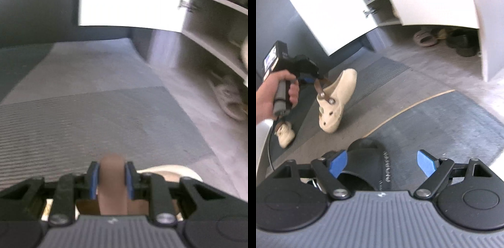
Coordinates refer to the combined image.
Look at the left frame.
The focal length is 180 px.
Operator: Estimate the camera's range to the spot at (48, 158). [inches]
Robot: The spot at (48, 158) sits about 14.6 inches away.
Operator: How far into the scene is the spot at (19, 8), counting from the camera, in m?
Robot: Looks like 0.537 metres.
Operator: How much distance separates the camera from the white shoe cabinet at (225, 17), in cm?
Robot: About 62.6 centimetres from the camera.
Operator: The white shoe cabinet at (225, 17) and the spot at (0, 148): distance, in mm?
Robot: 974 millimetres or so.
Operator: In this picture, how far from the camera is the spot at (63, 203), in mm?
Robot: About 69 millimetres.
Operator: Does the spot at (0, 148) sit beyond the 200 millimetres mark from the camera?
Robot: yes
